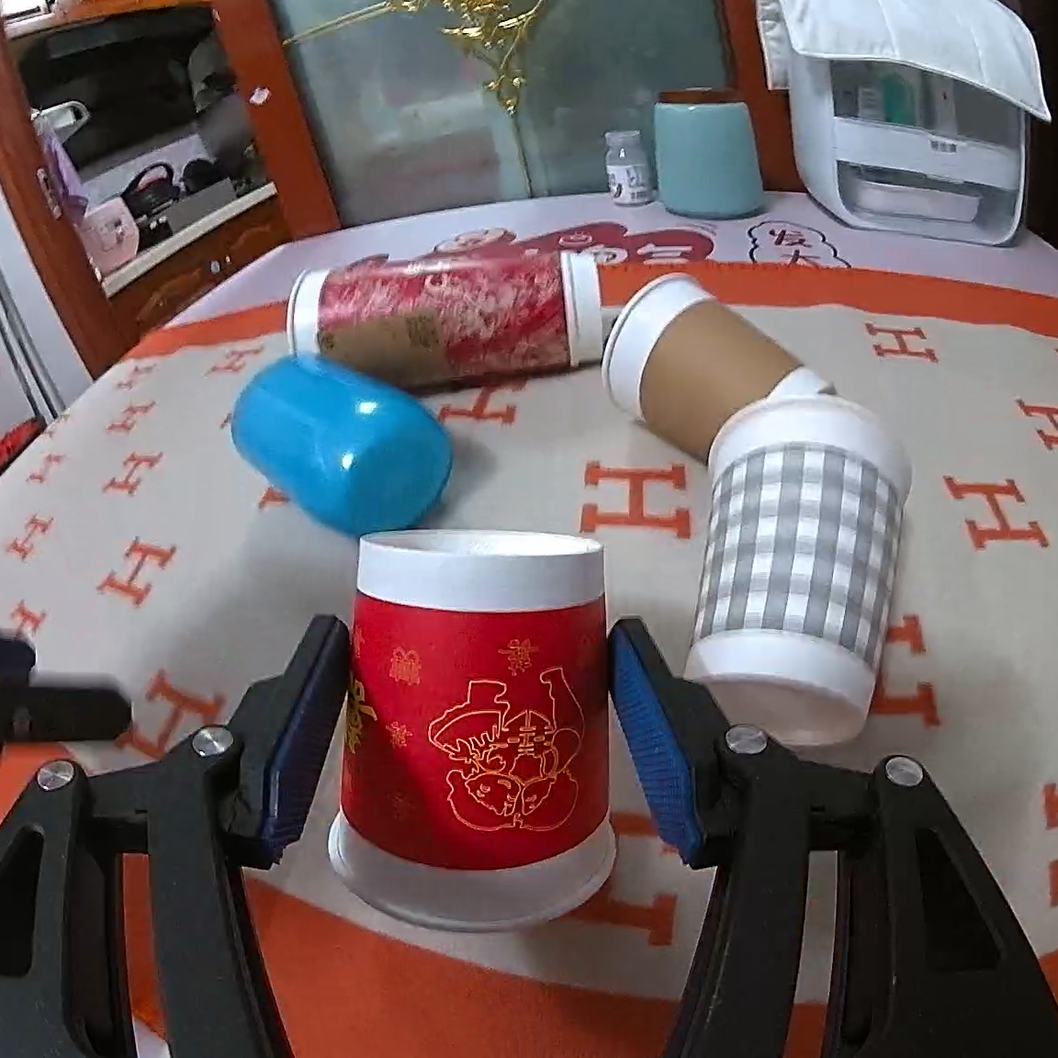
[request] Teleop here, how wide is the blue plastic cup near (337, 438) so I can set the jaws?
1. 6.5 cm 2. 1.9 cm 3. 1.0 cm 4. 3.5 cm
[reply] 1.
[request] Checking: how far is the blue plastic cup near (337, 438) from the red paper cup near (475, 782)?
1. 16.2 cm 2. 8.5 cm
[reply] 1.
[request] Which is farther away in this picture, the red paper cup near (475, 782) or the blue plastic cup near (337, 438)?
1. the blue plastic cup 2. the red paper cup
[reply] 1.
